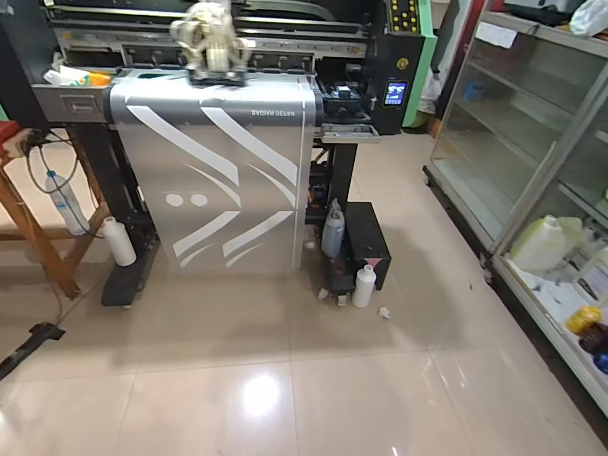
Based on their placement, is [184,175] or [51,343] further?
[51,343]

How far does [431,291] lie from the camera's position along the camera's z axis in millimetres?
1709

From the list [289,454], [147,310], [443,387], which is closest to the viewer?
[289,454]

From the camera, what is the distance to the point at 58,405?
1.157 meters

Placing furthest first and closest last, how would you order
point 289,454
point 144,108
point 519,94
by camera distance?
1. point 519,94
2. point 289,454
3. point 144,108

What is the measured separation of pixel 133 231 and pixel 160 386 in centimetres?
70.1

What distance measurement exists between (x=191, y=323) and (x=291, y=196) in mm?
771

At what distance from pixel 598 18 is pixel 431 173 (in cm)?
118.1

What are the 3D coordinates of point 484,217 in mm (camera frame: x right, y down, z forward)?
(1163, -66, 2051)

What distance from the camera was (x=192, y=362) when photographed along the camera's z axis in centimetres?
135.5

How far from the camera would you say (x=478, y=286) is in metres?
1.747

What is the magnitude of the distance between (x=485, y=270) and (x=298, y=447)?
1.318 m

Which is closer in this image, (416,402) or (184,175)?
(184,175)

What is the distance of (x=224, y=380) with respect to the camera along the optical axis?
47.33 inches

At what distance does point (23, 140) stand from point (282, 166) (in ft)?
2.961

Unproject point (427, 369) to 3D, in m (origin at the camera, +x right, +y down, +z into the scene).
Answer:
(0.526, 0.601, 1.350)

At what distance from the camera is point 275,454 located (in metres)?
1.088

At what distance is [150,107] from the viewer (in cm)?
94.4

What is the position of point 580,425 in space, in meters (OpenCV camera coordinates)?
(1.120, 0.800, 1.286)

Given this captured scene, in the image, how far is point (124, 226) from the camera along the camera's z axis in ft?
4.561

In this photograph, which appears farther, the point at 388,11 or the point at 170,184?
the point at 170,184

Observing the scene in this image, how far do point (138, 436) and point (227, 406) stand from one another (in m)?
0.317

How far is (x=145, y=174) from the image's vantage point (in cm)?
109.1
